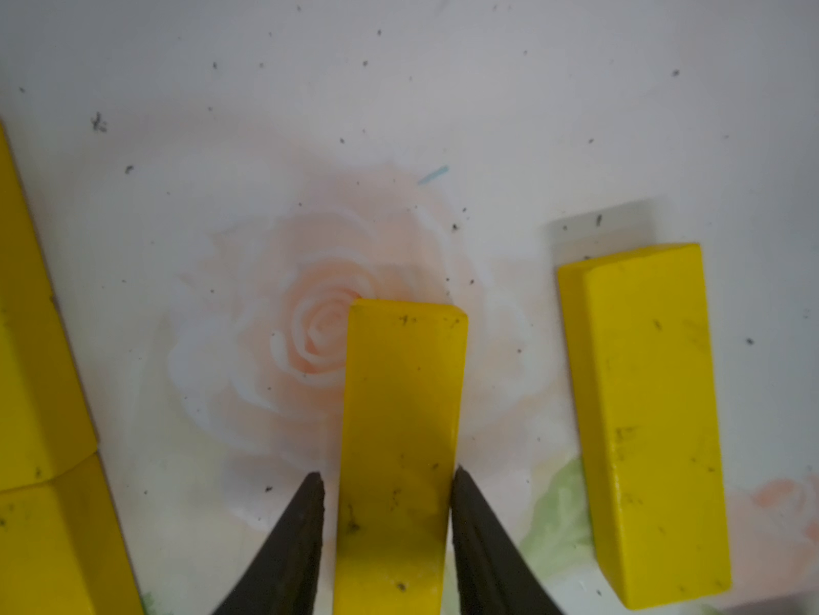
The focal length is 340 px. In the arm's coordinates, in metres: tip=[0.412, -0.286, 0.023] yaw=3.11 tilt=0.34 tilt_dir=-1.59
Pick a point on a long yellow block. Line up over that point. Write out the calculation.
Long yellow block: pixel (634, 310)
Where the gripper would land: (391, 492)
Gap right in the image ≈ 0.062 m
Gap up in the image ≈ 0.047 m
Image right, in the arm's axes = (cos(yaw), sin(yaw)) = (cos(3.11), sin(3.11)) = (-1.000, 0.032)
Image up, in the arm's axes = (-sin(yaw), cos(yaw)) = (-0.032, -1.000)
Move = gap right · image right + gap up · image up = 0.062 · (-1.000, 0.032) + 0.047 · (-0.032, -1.000) = (-0.064, -0.045) m
New position = tip + move = (0.412, -0.286) + (-0.064, -0.045) = (0.348, -0.331) m
Distance to move = √((-0.064)² + (-0.045)²) = 0.078 m
Lined up already (within 0.02 m)? 0.078 ≥ 0.02, so no
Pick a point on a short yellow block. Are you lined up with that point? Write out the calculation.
Short yellow block: pixel (41, 536)
Where the gripper would land: (391, 492)
Gap right in the image ≈ -0.094 m
Gap up in the image ≈ -0.009 m
Image right, in the arm's axes = (cos(yaw), sin(yaw)) = (cos(3.11), sin(3.11)) = (-1.000, 0.032)
Image up, in the arm's axes = (-sin(yaw), cos(yaw)) = (-0.032, -1.000)
Move = gap right · image right + gap up · image up = -0.094 · (-1.000, 0.032) + (-0.009) · (-0.032, -1.000) = (0.094, 0.006) m
New position = tip + move = (0.412, -0.286) + (0.094, 0.006) = (0.506, -0.280) m
Distance to move = √(0.094² + 0.006²) = 0.094 m
Lined up (within 0.02 m)? 0.094 ≥ 0.02, so no
